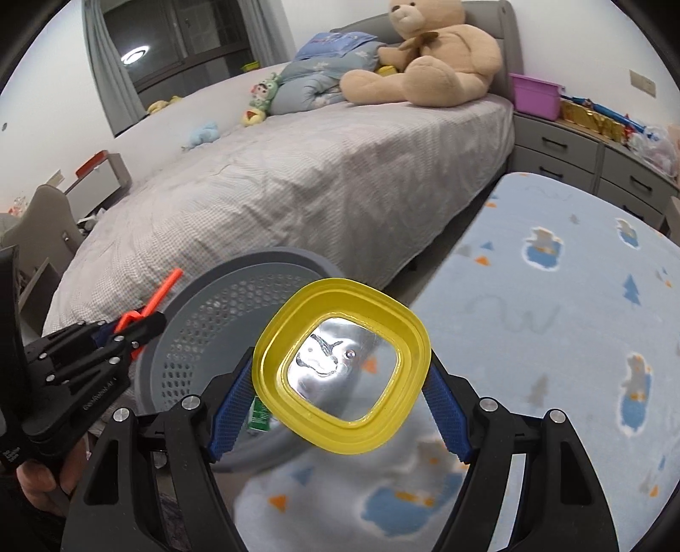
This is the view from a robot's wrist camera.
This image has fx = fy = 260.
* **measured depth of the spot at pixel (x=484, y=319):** 211 mm
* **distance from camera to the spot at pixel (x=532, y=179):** 363 mm
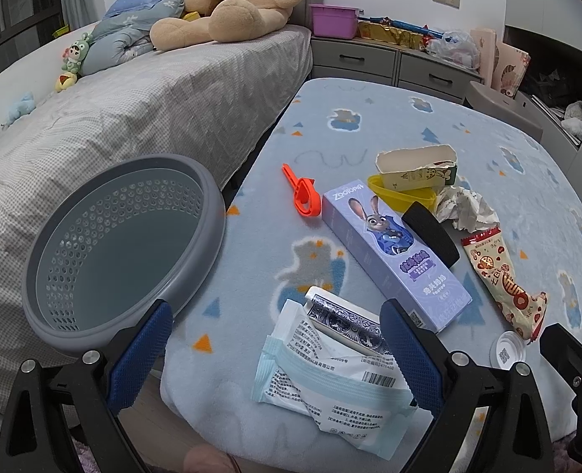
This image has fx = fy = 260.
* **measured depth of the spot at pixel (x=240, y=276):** 209 mm
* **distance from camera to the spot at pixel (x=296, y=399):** 137 mm
